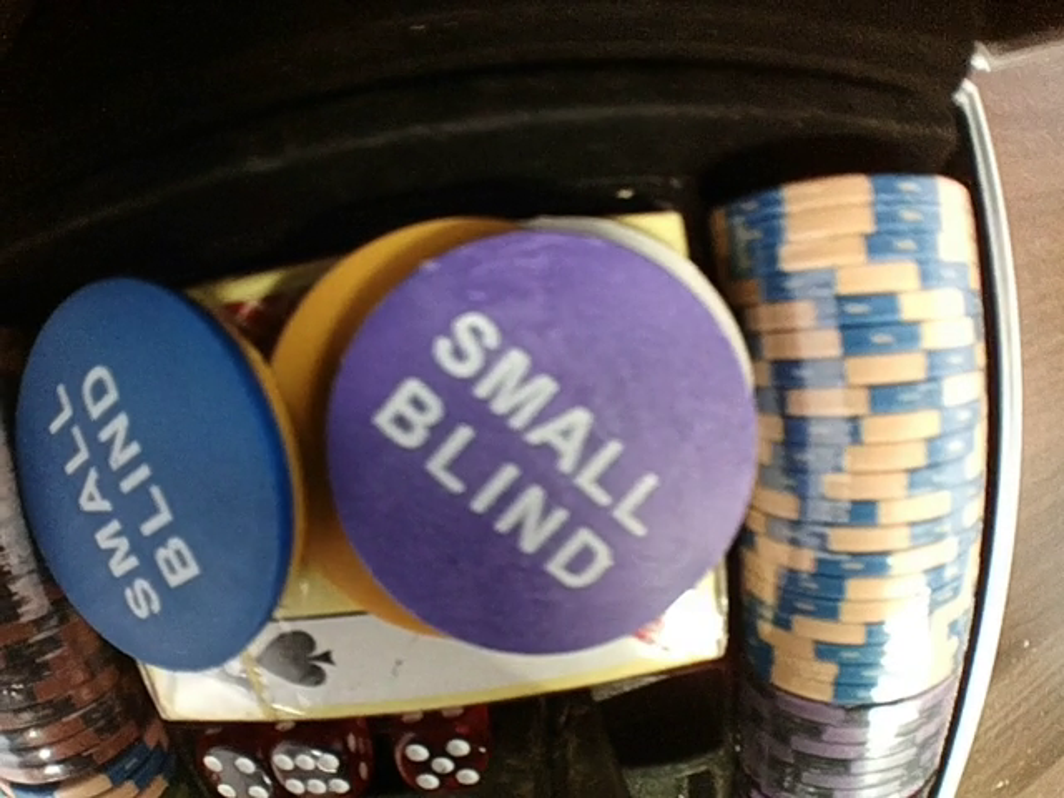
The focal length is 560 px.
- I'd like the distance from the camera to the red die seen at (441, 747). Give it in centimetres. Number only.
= 8.0
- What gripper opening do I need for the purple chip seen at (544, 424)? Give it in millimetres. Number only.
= 46
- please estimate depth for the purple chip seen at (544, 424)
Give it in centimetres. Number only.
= 5.7
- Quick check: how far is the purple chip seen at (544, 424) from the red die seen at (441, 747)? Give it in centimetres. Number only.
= 6.1
